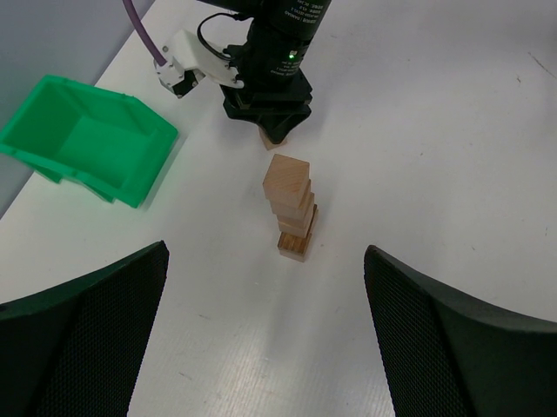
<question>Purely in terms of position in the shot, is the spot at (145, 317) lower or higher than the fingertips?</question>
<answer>Lower</answer>
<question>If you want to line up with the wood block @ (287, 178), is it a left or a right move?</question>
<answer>right</answer>
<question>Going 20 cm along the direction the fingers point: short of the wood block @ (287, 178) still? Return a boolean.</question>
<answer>False</answer>
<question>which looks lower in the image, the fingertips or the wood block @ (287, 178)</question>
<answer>The fingertips</answer>
